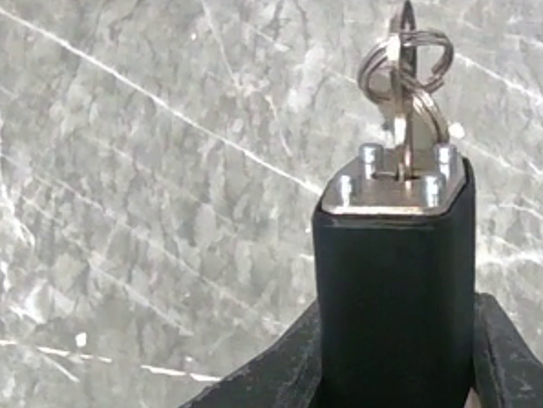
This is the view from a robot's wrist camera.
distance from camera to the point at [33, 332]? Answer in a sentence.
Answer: The depth is 18.5 inches.
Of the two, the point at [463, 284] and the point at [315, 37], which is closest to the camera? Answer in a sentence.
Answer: The point at [463, 284] is closer.
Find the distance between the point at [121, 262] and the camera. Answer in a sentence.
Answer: That's 18.8 inches.
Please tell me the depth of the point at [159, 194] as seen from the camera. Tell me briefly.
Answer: Roughly 19.3 inches.
